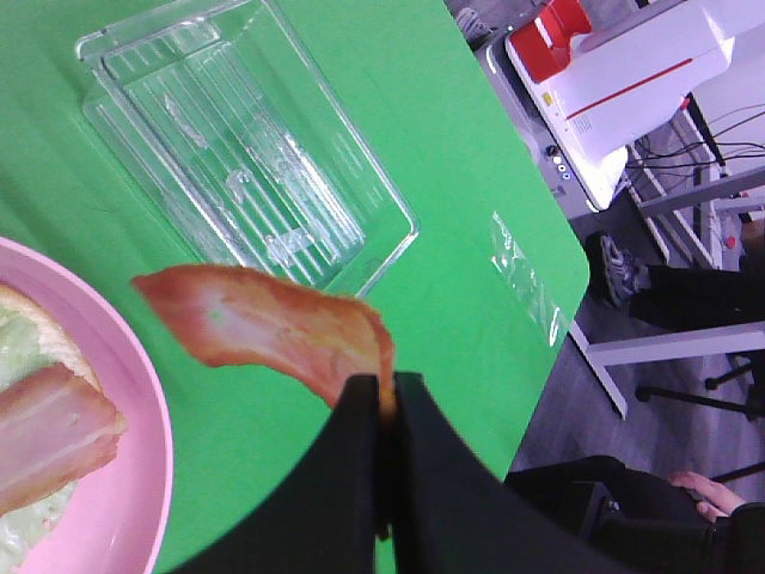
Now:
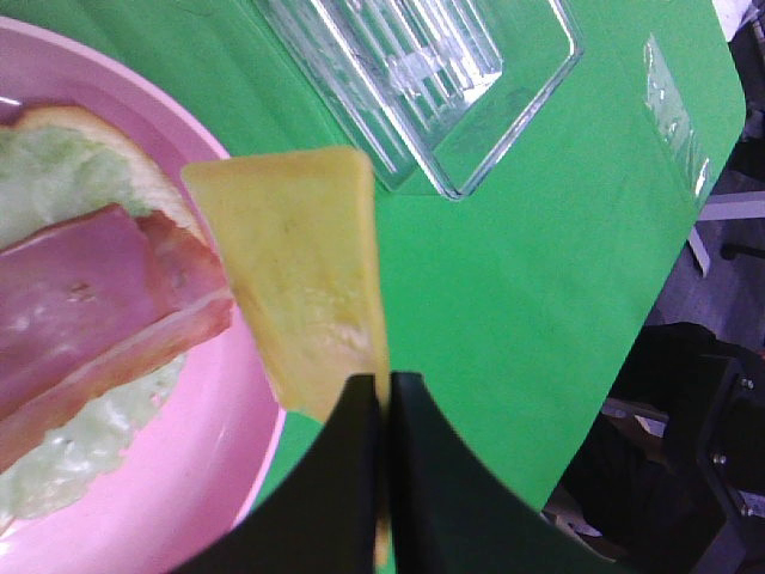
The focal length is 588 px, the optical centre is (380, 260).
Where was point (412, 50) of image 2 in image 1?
[286, 231]
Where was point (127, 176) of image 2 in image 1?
[36, 336]
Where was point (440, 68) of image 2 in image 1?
[311, 243]
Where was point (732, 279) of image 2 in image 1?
[651, 420]
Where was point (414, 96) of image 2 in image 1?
[288, 265]
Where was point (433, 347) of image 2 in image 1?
hidden
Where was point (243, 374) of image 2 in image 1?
[125, 503]
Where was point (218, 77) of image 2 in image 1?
[121, 257]
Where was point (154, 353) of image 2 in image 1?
[45, 481]
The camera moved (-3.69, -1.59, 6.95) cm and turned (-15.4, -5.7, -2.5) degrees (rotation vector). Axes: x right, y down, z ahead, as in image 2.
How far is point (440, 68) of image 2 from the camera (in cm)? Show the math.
In image 1: (311, 243)
Lens distortion: small
Without the rotation = (311, 243) rotated by (15.4, 5.7, 2.5) degrees = (373, 78)
Shift in x = 373 - 440 = -67 px
Pixels from centre = 373 - 380 = -7 px
Depth = (focal length * move right - pixels from centre * move ahead) / shift = (588 * (-3.69) - (-7) * 6.95) / (-67) = (-2169.72 - (-48.65)) / (-67) = -2121.07 / (-67) = 31.7 cm
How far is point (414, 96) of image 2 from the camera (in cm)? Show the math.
In image 1: (288, 265)
Lens distortion: small
Without the rotation = (288, 265) rotated by (15.4, 5.7, 2.5) degrees = (349, 101)
Shift in x = 349 - 414 = -65 px
Pixels from centre = 349 - 380 = -31 px
Depth = (focal length * move right - pixels from centre * move ahead) / shift = (588 * (-3.69) - (-31) * 6.95) / (-65) = (-2169.72 - (-215.45)) / (-65) = -1954.27 / (-65) = 30.1 cm
